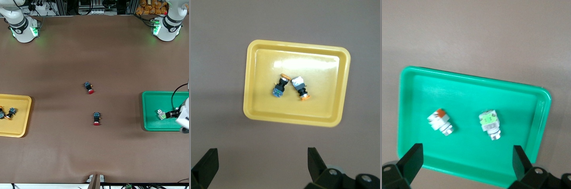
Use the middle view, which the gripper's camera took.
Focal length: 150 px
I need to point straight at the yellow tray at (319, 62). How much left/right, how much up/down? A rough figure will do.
right by 17 cm and up by 13 cm

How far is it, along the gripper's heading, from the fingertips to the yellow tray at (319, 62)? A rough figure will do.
37 cm

